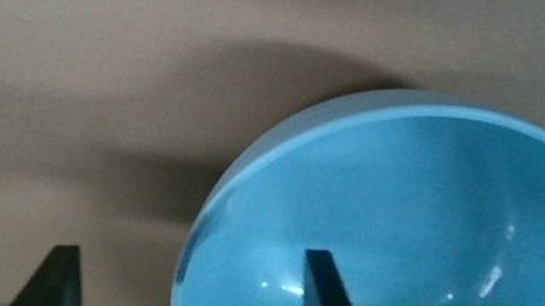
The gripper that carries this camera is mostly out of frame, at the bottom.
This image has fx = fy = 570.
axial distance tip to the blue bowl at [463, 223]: 1.6 inches.
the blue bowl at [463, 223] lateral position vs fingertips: 3.8 inches right.
